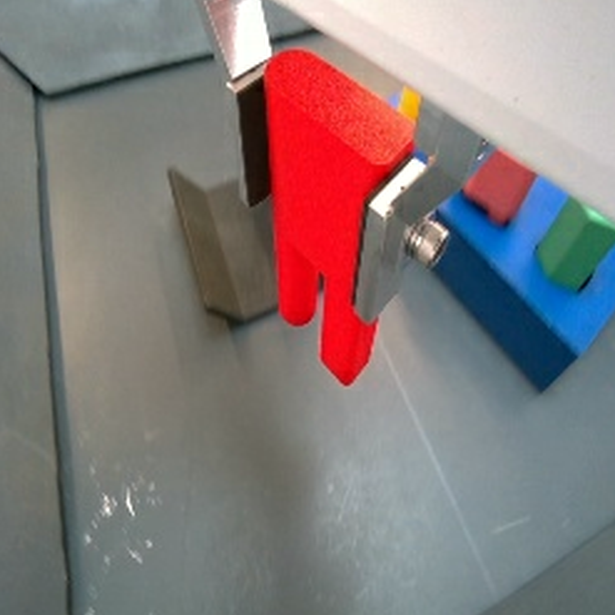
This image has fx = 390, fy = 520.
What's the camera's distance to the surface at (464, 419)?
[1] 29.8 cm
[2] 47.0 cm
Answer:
1
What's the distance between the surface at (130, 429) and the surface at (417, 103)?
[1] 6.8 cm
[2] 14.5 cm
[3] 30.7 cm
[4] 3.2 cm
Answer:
3
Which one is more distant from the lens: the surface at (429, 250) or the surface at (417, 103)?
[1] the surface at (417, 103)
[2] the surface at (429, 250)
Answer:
1
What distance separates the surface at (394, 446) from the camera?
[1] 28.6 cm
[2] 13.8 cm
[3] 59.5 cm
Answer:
1
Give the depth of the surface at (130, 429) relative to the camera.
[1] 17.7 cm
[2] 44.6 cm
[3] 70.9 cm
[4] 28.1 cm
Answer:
4
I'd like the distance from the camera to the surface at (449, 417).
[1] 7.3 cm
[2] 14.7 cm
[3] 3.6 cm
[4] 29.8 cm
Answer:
4
